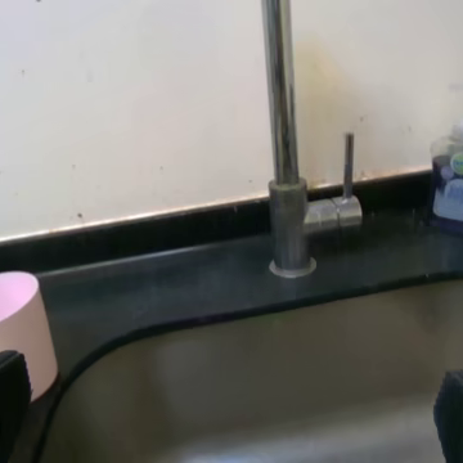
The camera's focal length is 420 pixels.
I need the faucet at pixel x=279, y=143 lined up with the gripper without moving the gripper. Should I move it left or right, as it appears in the image? -> left
If the gripper were moved 64 cm forward, would its fingertips pass beyond the faucet at pixel x=279, y=143? -> Yes
